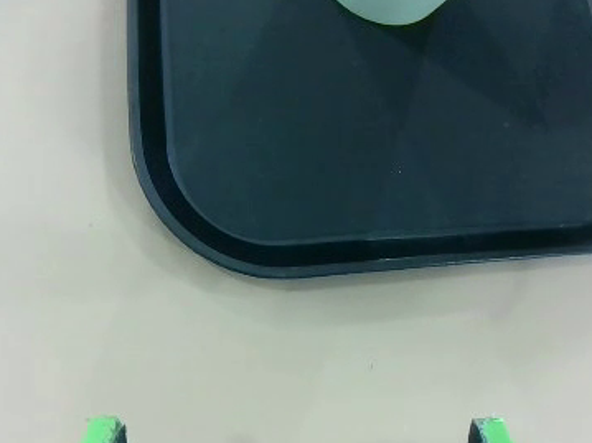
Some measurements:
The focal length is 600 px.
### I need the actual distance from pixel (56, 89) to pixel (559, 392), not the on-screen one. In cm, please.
About 28.1 cm.

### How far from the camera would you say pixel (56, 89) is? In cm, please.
Estimated at 24.3 cm.

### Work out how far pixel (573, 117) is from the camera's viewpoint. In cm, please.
Estimated at 29.8 cm.

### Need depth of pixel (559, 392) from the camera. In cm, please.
I'd say 27.6 cm.

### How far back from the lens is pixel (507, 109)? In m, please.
I'd say 0.288 m.

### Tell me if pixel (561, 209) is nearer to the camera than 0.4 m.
Yes.

